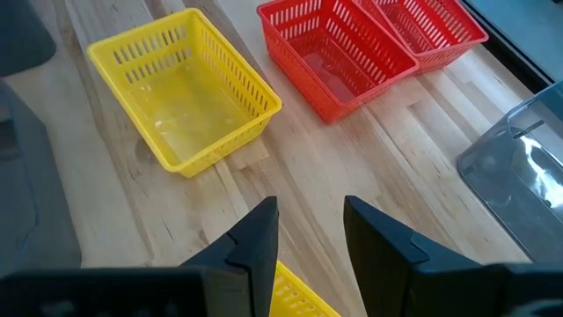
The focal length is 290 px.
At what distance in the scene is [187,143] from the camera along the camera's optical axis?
28.8cm

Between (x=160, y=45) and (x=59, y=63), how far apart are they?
0.122 meters

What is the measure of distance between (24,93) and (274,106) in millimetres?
261

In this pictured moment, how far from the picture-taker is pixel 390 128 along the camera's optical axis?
0.328 meters

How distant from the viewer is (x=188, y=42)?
31.3cm

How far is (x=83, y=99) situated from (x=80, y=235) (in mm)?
145

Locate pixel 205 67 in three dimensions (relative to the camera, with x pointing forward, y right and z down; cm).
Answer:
(32.9, -9.4, -10.7)

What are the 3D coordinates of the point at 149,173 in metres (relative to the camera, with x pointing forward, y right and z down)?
(0.270, -0.130, 0.014)

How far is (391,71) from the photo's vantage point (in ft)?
1.063

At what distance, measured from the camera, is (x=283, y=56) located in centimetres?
31.2

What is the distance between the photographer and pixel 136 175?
10.54 inches

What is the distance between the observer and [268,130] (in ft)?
1.006

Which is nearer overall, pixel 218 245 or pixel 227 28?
pixel 218 245

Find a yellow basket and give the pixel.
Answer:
[295,295]

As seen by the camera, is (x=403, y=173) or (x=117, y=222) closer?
(x=117, y=222)

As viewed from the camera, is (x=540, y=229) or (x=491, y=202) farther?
(x=491, y=202)

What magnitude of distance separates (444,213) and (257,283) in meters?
0.284

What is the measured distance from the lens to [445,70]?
380mm
